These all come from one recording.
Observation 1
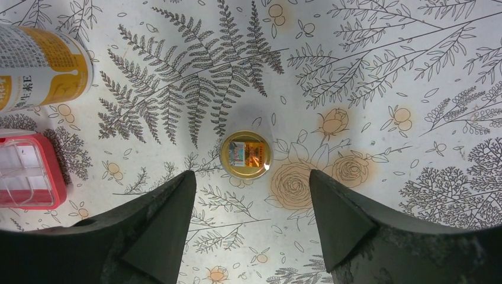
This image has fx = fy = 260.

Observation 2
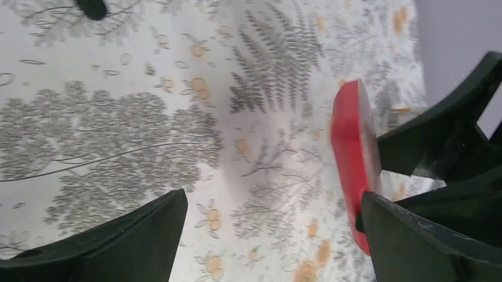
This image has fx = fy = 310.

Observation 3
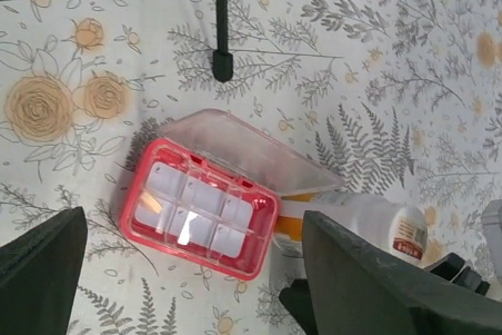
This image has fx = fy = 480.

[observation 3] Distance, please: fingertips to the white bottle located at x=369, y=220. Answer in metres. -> 0.178
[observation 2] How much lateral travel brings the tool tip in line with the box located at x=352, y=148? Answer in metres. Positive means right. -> +0.043
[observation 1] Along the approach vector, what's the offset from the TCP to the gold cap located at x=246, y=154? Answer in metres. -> 0.029
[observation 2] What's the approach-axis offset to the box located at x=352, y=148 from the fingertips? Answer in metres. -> 0.031
